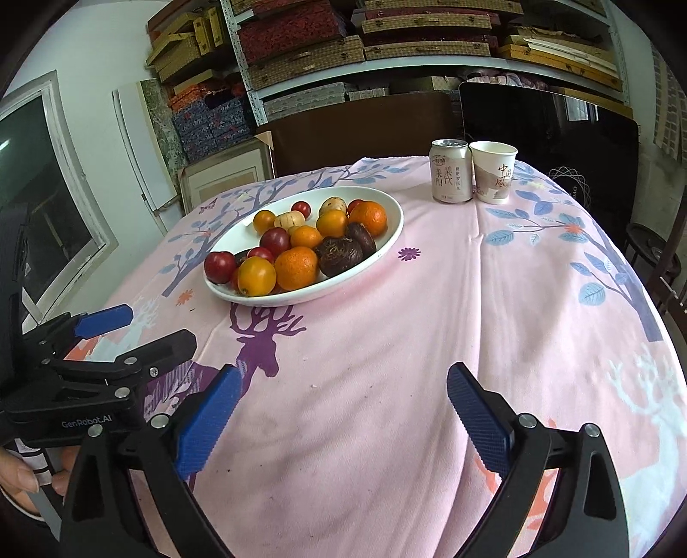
Which one is more distant from the lens: pixel <362, 213> or pixel <247, 497>?

My answer is pixel <362, 213>.

Which one is more distant from the lens: pixel <390, 253> or pixel <222, 486>?

My answer is pixel <390, 253>.

Which one is more distant from the lens: pixel <515, 346> or pixel <152, 190>?

My answer is pixel <152, 190>.

Can you measure pixel <152, 190> to pixel <515, 346>?

I get 166.3 centimeters.

Find out if pixel <201, 86> is farther than 50 centimeters from the camera

yes

Q: distance between pixel <222, 486> and pixel <390, 253>?

Close to 28.1 centimeters.

